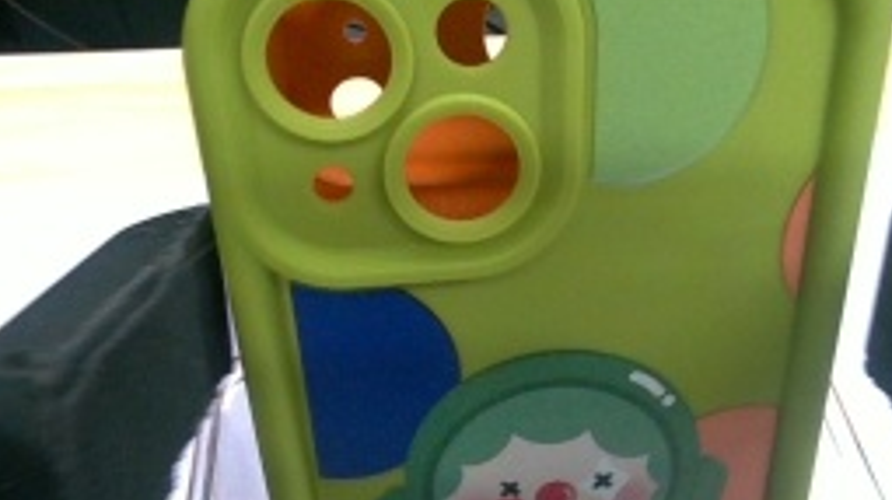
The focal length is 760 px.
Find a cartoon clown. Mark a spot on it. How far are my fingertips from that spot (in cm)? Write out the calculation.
Where the fingertips would meet: at (547, 246), depth ≈ 11.4 cm
Cartoon clown: at (561, 470), depth ≈ 8.8 cm
Ahead = object depth − fingertip depth = 8.8 − 11.4 = -2.6 cm
Right of the fingertips ≈ 0.0 cm
Down from the fingertips ≈ 2.4 cm
Distance = √(ahead² + right² + down²) = √((-2.6)² + 0.0² + 2.4²) = 3.5 cm
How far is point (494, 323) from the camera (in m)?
0.081
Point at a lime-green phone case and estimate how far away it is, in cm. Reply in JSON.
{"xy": [536, 82], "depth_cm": 7.1}
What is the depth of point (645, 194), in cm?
7.7
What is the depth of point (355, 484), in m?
0.087
